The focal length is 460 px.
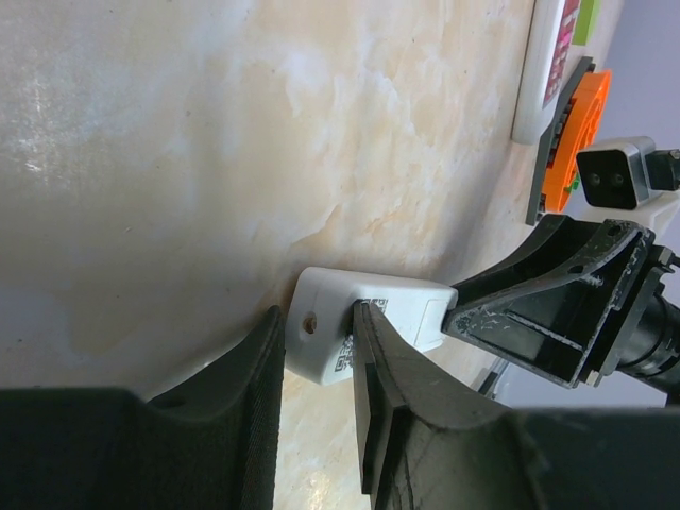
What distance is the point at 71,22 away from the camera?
0.239 feet

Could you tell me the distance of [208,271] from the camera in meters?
0.12

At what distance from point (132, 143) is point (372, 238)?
12.1 centimetres

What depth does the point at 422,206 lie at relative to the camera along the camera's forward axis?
232 millimetres

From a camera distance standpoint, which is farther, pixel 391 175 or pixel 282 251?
pixel 391 175

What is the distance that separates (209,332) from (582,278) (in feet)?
0.73

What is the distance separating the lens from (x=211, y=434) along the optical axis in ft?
0.20

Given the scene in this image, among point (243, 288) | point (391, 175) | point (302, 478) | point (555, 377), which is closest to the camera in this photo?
point (243, 288)

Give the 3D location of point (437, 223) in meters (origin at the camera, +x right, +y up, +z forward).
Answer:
(0.054, 0.018, 0.259)

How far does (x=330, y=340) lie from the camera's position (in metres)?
0.15

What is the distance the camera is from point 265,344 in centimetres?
11.3

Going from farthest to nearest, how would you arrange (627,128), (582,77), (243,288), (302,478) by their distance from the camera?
(627,128)
(582,77)
(302,478)
(243,288)

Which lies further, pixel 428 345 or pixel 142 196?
pixel 428 345

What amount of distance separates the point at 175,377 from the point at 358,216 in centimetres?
9.0

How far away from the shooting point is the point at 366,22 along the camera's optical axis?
5.56 inches

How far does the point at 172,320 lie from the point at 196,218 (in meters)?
0.03

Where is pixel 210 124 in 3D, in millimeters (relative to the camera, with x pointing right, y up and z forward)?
(-30, 30, 104)

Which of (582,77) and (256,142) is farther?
(582,77)

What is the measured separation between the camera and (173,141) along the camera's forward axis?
97mm

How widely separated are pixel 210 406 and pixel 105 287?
0.124 ft

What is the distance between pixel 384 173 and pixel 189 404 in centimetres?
13.0

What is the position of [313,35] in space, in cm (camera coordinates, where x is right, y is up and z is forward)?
(-0.7, 5.9, 12.3)

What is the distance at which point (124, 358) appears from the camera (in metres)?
0.10
